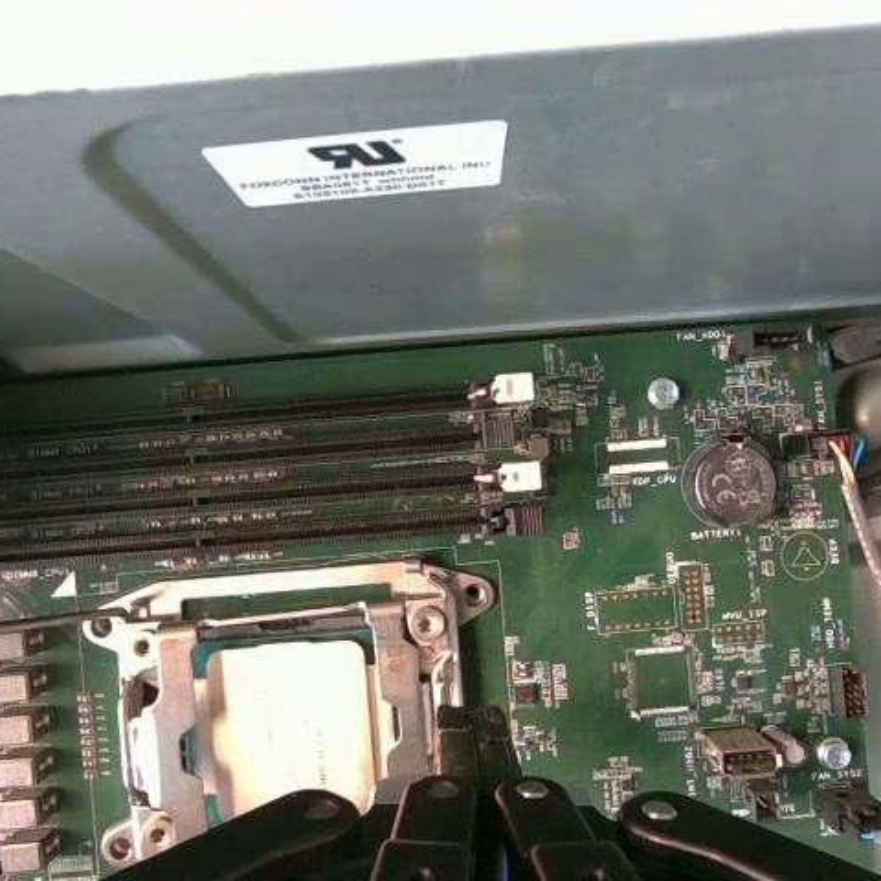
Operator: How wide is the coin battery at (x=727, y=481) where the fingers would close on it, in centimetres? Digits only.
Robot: 2.3
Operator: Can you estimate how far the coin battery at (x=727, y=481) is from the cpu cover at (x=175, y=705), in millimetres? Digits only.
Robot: 142
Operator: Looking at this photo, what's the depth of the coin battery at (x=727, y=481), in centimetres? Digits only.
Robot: 17.8
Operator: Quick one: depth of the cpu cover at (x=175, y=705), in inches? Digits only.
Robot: 6.6
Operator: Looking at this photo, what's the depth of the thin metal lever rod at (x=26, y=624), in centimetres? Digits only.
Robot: 17.1
